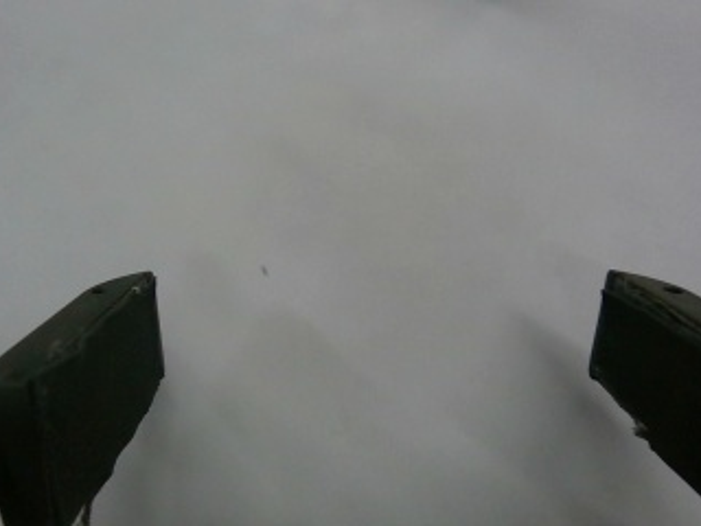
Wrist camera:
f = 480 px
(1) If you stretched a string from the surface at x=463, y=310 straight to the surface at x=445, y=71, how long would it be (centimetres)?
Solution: 8.4
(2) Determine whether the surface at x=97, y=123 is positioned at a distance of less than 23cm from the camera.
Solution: yes
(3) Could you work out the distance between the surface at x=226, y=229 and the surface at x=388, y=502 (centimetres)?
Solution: 8.1
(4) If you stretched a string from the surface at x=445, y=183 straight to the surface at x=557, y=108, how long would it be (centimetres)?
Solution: 4.6
